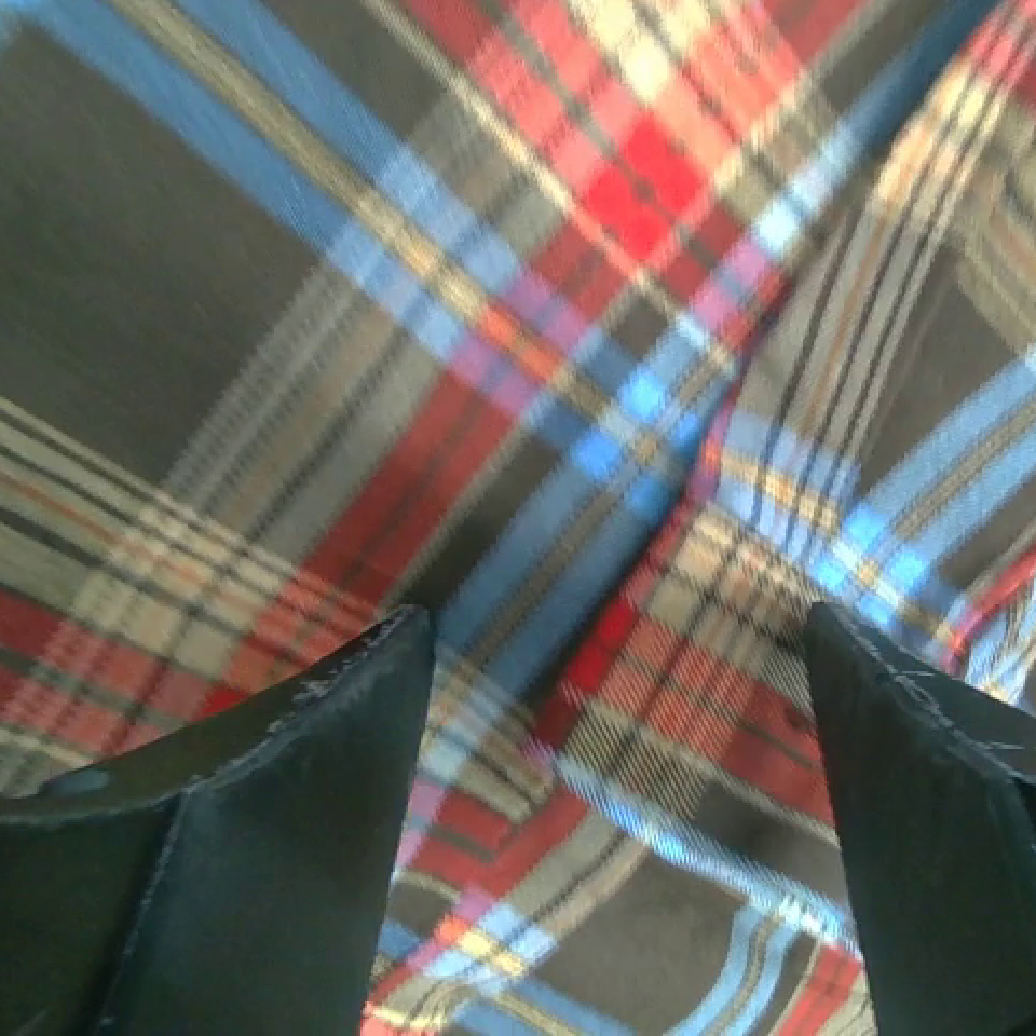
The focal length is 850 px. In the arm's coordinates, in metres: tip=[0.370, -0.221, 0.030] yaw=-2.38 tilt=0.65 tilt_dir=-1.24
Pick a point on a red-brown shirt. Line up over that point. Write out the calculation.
Red-brown shirt: at (577, 324)
Going straight down, the gripper lands at: (616, 631)
Error right in the image ≈ -0.004 m
Error up in the image ≈ 0.052 m
Image right, in the arm's axes = (cos(yaw), sin(yaw)) = (cos(-2.38), sin(-2.38)) = (-0.724, -0.690)
Image up, in the arm's axes = (-sin(yaw), cos(yaw)) = (0.690, -0.724)
Move = error right * image right + error up * image up = -0.004 * (-0.724, -0.690) + 0.052 * (0.690, -0.724) = (0.039, -0.035) m
Goal = tip + move = (0.370, -0.221) + (0.039, -0.035) = (0.409, -0.256) m
Distance to move = sqrt(0.039^2 + (-0.035)^2) = 0.052 m
Lined up already (within 0.02 m)? 0.052 >= 0.02, so no
